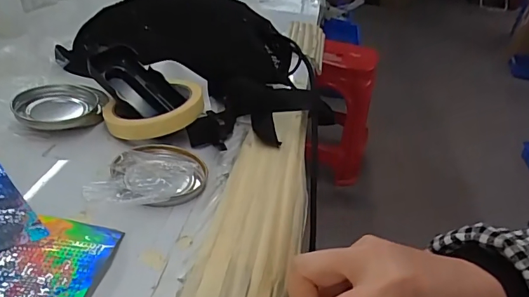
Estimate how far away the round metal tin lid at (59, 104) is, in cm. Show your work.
Edge pixels: (10, 102), (107, 102)
Real span ≈ 9.6 cm
Span in the image = 107 - 10 = 97 px
Focal length ≈ 440 px
Depth = focal length * real span / span in the image = 440 * 9.6 / 97 = 43.5 cm
